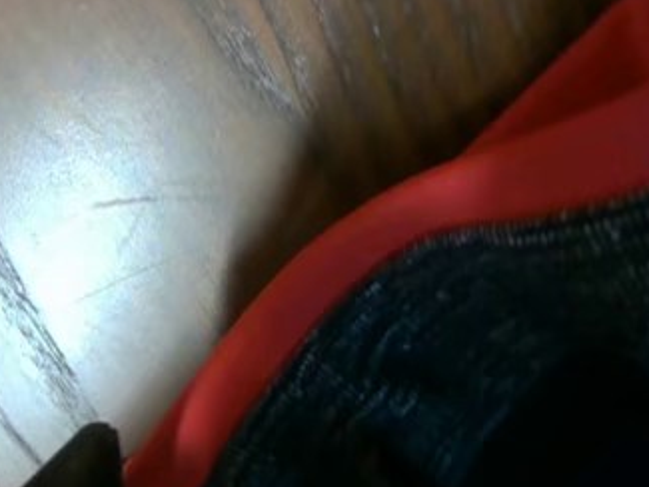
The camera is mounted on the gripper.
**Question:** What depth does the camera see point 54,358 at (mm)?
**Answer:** 125 millimetres

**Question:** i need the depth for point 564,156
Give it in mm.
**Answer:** 85 millimetres

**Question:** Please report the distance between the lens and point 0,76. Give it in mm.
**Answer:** 107 millimetres

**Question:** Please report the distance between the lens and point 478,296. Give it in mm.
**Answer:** 99 millimetres

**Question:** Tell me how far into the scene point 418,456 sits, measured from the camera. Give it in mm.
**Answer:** 111 millimetres

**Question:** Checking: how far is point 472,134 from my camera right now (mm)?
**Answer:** 113 millimetres

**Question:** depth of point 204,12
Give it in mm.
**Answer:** 105 millimetres

